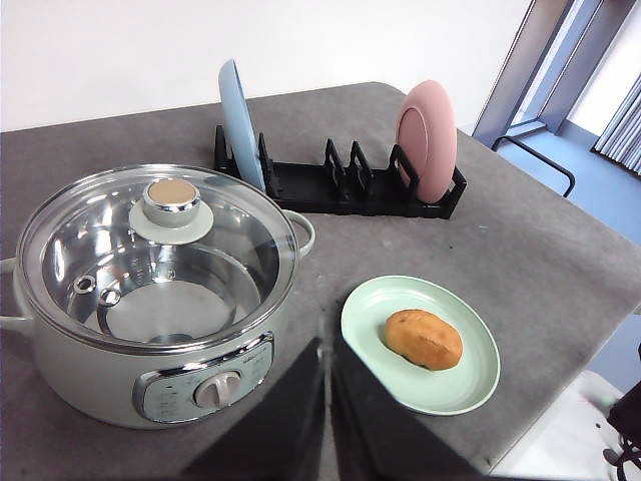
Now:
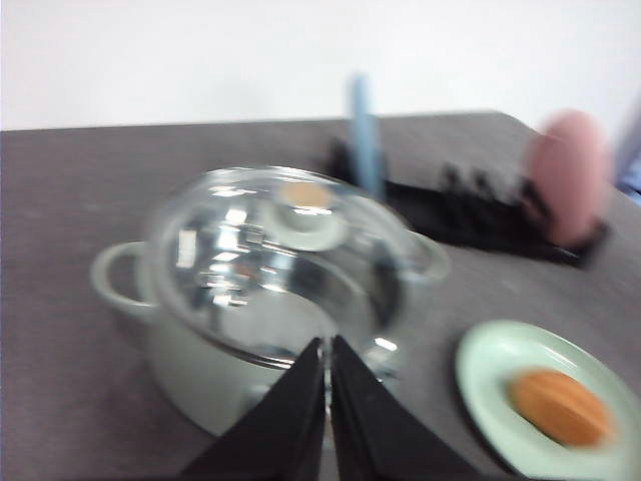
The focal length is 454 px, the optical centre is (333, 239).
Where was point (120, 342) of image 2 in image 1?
[11, 356]
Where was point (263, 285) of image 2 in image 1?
[148, 279]
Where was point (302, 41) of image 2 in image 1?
[166, 29]
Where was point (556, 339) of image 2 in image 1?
[424, 284]
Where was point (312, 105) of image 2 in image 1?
[190, 91]
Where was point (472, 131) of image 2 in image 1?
[351, 102]
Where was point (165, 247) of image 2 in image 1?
[34, 261]
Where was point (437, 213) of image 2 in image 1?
[320, 186]
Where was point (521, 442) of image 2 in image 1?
[397, 376]
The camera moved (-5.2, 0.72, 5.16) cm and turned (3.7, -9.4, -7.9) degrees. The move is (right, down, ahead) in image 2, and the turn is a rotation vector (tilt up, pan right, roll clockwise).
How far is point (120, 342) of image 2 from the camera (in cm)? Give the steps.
Match in image 1: (11, 356)
Lens distortion: small
With the camera's turn undone = (11, 356) rotated by (-3.7, 9.4, 7.9) degrees = (95, 338)
Disparity in x = 95 - 120 = -25 px
Pixels from centre = 95 - 333 = -238 px
Depth = (focal length · move right - pixels from centre · move ahead) / disparity = (454 · (-5.2) - (-238) · 5.16) / (-25) = (-2360.8 - (-1228.08)) / (-25) = -1132.72 / (-25) = 45.3 cm
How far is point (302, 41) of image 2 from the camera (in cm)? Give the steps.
Match in image 1: (166, 29)
Lens distortion: small
With the camera's turn undone = (166, 29) rotated by (-3.7, 9.4, 7.9) degrees = (276, 57)
Disparity in x = 276 - 302 = -26 px
Pixels from centre = 276 - 333 = -57 px
Depth = (focal length · move right - pixels from centre · move ahead) / disparity = (454 · (-5.2) - (-57) · 5.16) / (-26) = (-2360.8 - (-294.12)) / (-26) = -2066.68 / (-26) = 79.5 cm
